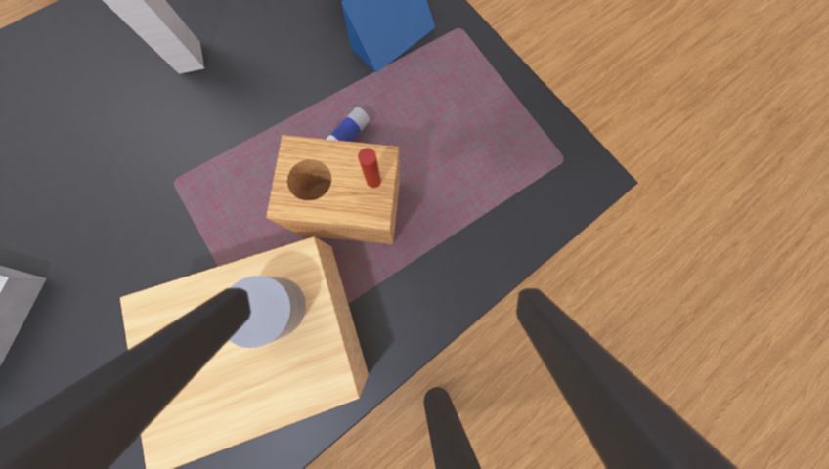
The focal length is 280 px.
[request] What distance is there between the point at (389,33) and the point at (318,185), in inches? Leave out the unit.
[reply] 8.1
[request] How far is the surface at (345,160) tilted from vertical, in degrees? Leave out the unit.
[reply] 90
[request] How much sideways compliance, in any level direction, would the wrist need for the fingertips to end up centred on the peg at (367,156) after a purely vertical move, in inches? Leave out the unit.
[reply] 3.7
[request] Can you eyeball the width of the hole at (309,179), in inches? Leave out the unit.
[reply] 1.4
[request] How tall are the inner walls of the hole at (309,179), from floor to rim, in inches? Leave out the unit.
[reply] 2.0
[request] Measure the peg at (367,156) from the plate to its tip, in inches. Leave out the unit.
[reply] 1.8
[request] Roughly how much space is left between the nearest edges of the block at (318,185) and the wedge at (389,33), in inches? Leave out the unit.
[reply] 5.4
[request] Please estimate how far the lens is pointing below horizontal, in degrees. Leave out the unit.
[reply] 79
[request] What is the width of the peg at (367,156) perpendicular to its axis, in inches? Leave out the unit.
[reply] 0.5
